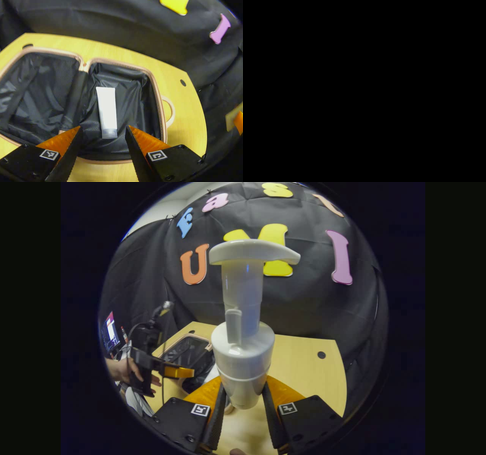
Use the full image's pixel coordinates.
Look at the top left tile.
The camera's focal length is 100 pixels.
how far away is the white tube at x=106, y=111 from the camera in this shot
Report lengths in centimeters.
25.4 cm.
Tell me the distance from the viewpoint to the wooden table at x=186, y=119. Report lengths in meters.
0.345 m.
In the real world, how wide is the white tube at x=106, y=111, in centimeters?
4.4 cm.
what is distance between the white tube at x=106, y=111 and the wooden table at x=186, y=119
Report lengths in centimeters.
38.0 cm.
